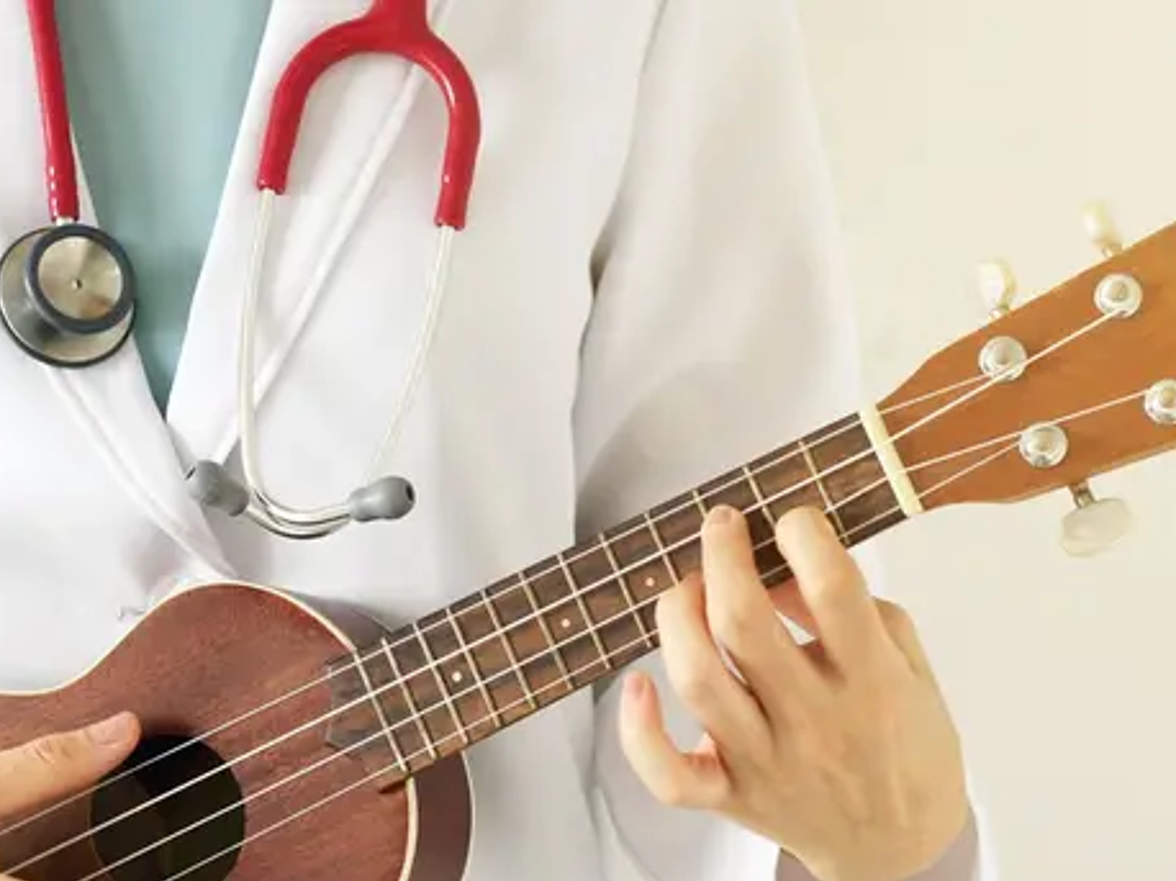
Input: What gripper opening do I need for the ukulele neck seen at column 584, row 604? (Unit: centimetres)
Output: Just about 4.0 cm.
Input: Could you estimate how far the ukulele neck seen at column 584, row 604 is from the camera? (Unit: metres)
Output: Close to 0.862 m.
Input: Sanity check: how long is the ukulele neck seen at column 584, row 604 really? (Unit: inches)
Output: 7.7 in.
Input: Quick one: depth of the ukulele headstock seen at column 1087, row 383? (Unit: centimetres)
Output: 83.4 cm from the camera.
